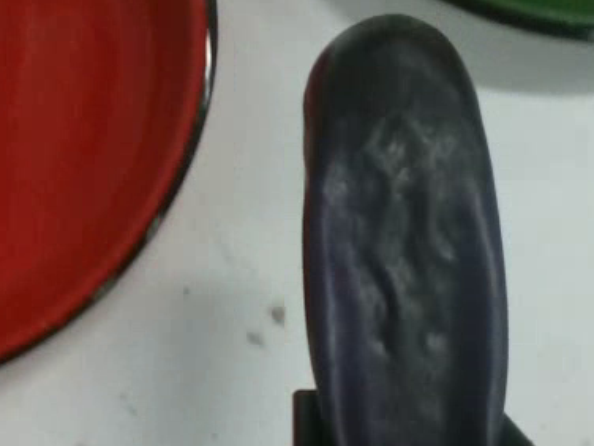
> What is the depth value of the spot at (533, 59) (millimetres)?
349 millimetres
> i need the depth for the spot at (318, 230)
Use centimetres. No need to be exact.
16 centimetres
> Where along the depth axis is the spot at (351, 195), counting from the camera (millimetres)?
157 millimetres
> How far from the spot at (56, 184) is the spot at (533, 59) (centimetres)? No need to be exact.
18 centimetres
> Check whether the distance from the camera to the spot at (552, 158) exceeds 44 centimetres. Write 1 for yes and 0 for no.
0
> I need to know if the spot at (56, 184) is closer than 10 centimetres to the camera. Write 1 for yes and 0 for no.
0
